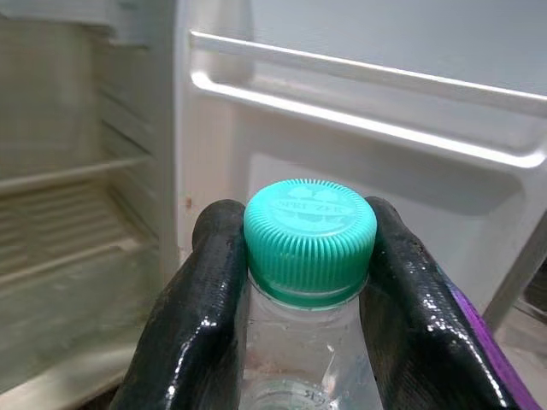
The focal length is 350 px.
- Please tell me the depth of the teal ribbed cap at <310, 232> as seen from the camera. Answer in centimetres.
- 7cm.
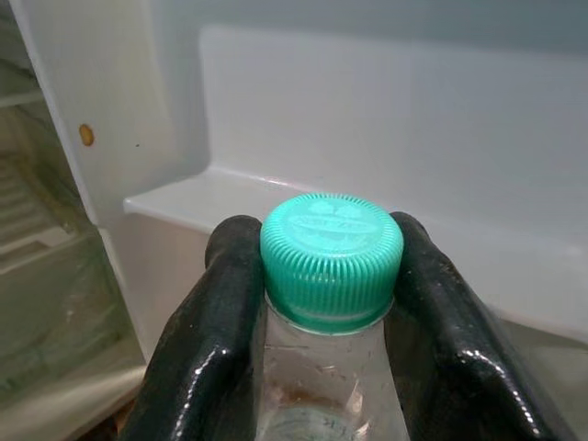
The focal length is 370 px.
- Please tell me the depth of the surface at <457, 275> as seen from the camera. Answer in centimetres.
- 7cm.
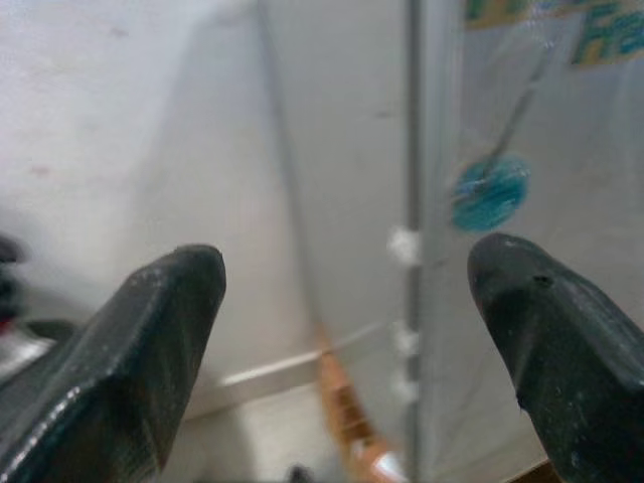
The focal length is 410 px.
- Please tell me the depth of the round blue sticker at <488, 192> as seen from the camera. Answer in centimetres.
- 28cm.
